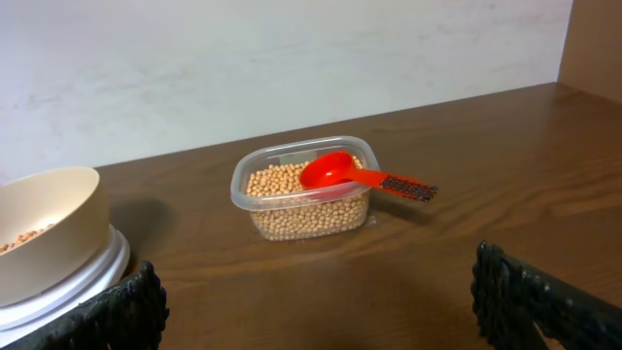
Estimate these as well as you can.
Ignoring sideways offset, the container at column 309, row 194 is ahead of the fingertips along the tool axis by 19.4 centimeters.
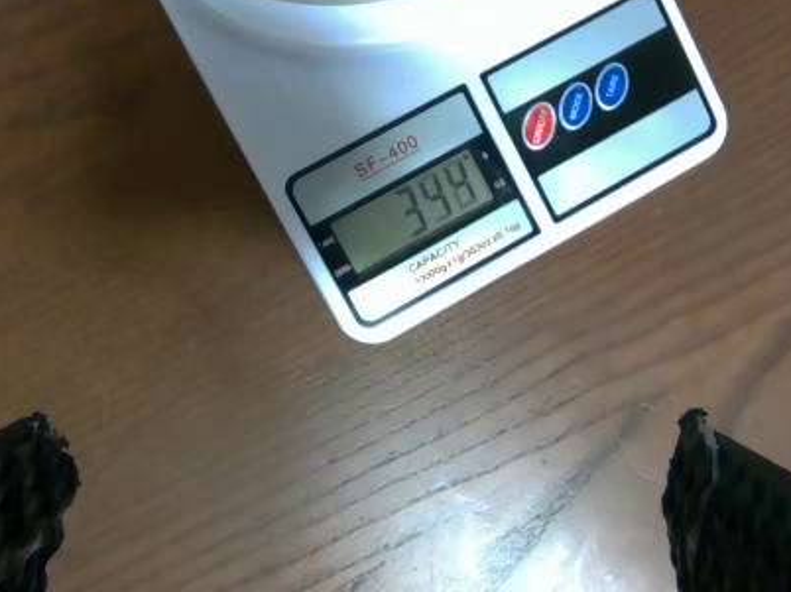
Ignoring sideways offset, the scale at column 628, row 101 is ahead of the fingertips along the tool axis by 14.6 centimeters.
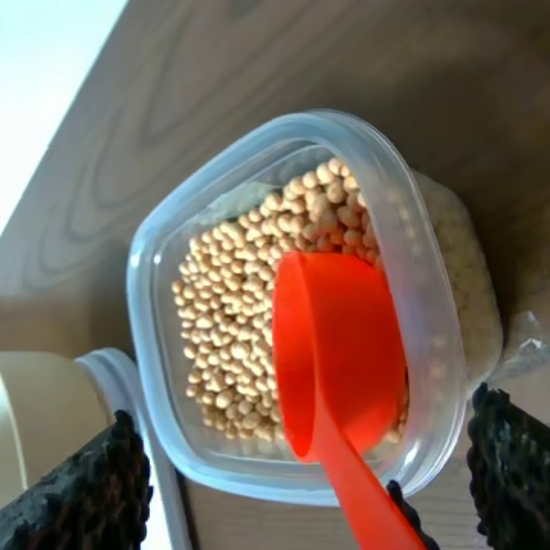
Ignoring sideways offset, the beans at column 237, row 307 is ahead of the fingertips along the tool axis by 11.5 centimeters.
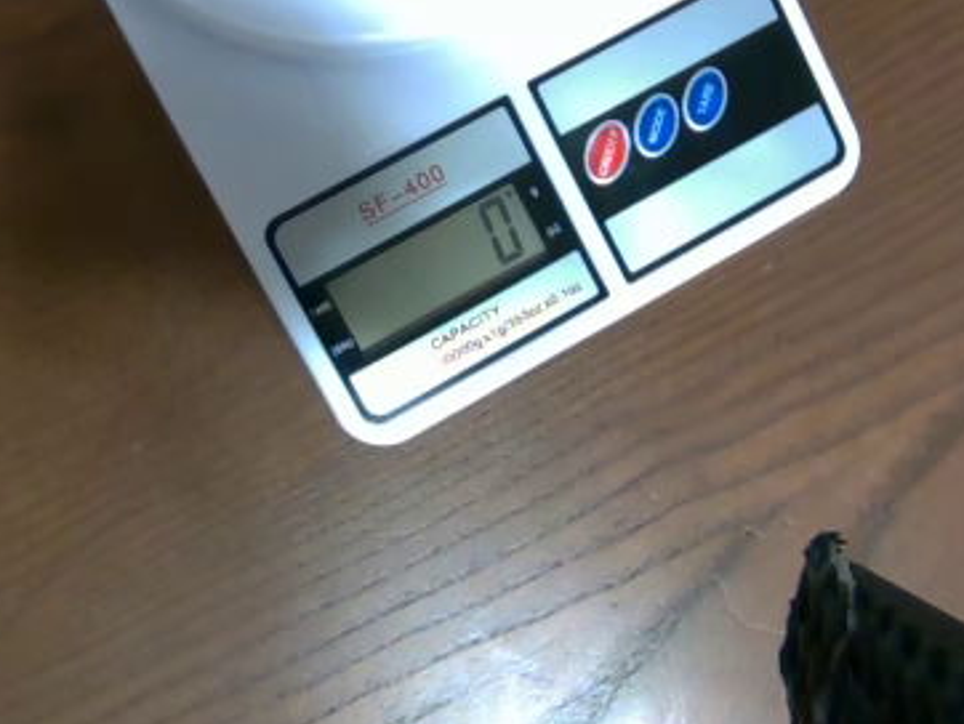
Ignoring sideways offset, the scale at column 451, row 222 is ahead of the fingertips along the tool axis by 12.7 centimeters.
